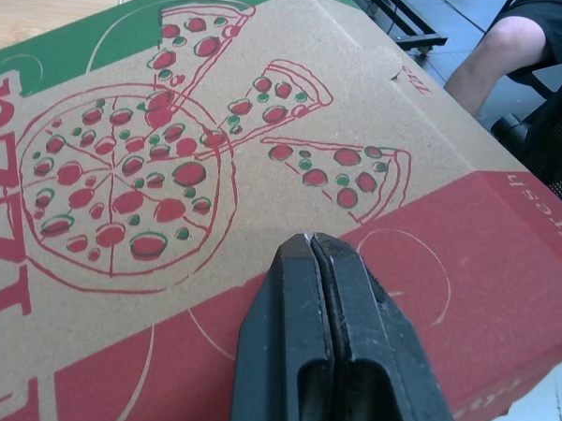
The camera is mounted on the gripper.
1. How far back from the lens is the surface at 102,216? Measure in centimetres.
11.8 centimetres
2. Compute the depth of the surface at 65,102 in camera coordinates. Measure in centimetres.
15.3 centimetres
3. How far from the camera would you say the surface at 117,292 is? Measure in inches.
4.0 inches
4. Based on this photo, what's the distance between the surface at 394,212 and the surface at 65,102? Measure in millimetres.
139 millimetres
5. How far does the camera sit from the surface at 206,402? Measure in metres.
0.085 metres
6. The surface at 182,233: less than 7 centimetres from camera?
No
